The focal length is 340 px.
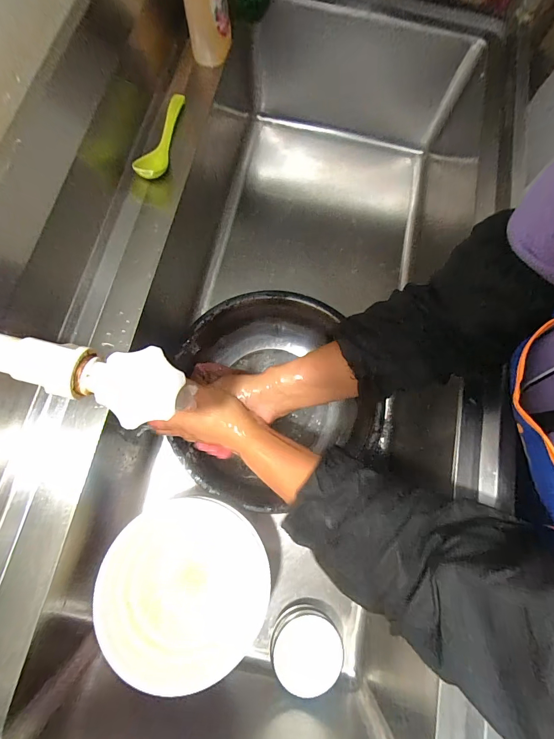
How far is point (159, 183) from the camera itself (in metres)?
0.484

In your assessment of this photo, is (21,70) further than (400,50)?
No

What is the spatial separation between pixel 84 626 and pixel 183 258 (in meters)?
0.677

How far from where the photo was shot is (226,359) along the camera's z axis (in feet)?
2.129

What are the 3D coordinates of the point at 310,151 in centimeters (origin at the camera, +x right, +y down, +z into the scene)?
(7.7, -50.8, 78.9)

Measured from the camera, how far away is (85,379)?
0.225 m

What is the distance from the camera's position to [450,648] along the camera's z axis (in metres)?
0.222

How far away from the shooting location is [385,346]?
351 mm

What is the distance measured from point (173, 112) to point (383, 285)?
483 mm

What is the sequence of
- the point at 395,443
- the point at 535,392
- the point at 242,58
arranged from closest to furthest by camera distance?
the point at 535,392 → the point at 395,443 → the point at 242,58

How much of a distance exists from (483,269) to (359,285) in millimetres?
428

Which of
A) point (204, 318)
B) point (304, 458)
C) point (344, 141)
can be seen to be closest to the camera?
point (304, 458)

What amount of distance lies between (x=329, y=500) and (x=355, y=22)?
0.833 m

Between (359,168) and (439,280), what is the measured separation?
0.611 meters

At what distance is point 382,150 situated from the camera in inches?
31.79

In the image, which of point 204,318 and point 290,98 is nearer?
point 204,318

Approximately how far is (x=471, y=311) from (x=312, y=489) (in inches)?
8.53

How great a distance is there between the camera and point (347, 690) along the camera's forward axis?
0.514 m

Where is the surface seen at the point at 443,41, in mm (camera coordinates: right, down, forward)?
(338, -667, 688)

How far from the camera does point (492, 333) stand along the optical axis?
1.026ft

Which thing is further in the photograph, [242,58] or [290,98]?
[290,98]

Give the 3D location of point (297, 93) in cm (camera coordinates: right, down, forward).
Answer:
(5.3, -69.9, 85.7)

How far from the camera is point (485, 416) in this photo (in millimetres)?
415
